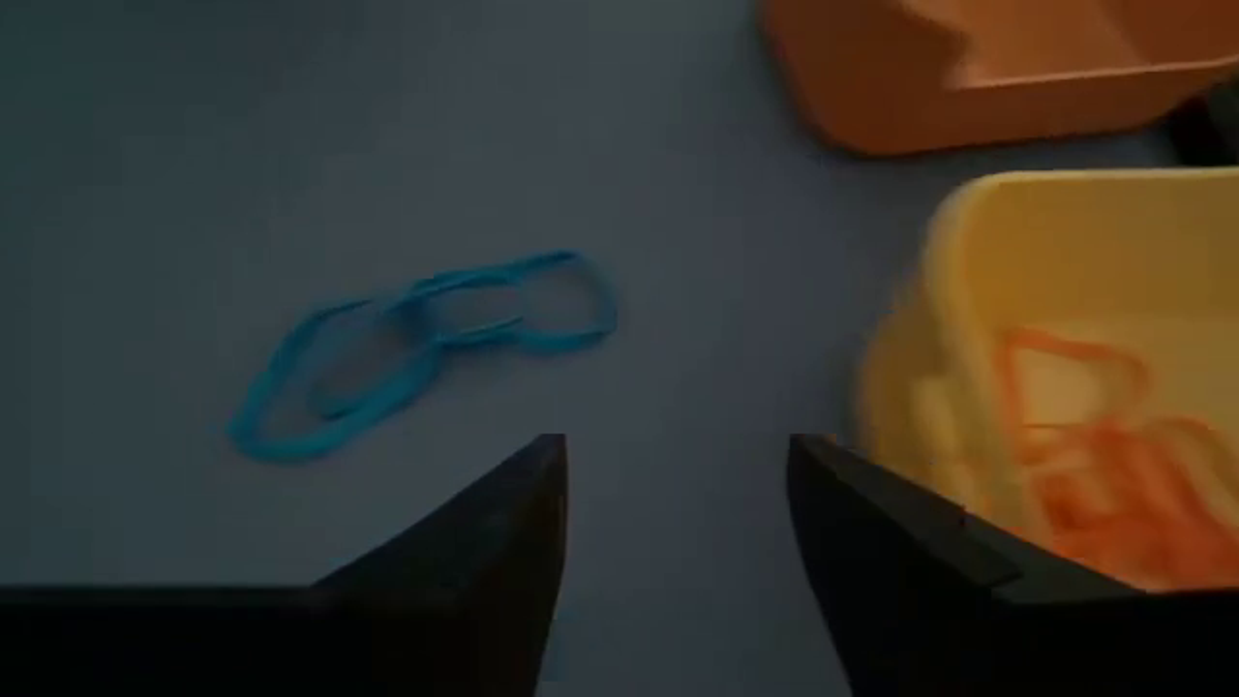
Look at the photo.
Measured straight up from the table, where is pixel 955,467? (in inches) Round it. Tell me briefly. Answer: Its height is 2 in.
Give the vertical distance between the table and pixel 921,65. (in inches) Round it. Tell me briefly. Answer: It's 2 in up.
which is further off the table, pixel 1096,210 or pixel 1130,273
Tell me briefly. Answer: Pixel 1096,210 is higher.
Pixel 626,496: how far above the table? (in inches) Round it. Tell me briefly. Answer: It's 0 in up.
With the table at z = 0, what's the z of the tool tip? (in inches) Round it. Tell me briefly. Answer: The drop is 4 in.
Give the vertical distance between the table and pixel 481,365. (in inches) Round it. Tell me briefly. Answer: Its height is 0 in.
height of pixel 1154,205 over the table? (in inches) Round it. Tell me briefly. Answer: Its height is 3 in.
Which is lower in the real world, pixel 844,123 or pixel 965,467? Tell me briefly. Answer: Pixel 844,123 is lower.
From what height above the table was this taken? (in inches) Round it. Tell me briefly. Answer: It's 8 in up.
